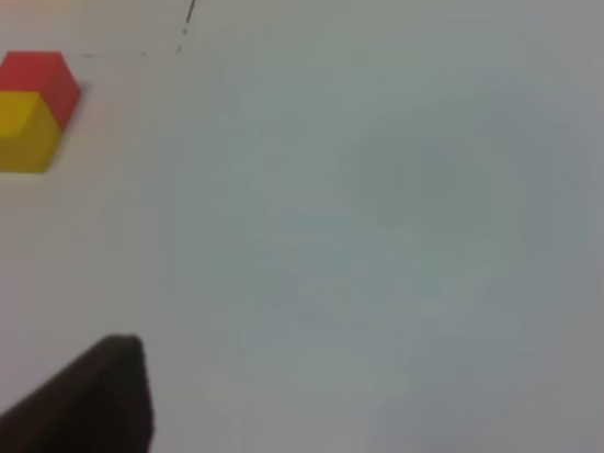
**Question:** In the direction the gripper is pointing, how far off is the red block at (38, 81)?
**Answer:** Still 36.3 cm.

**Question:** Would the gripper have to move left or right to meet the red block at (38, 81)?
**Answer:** I'm going with left.

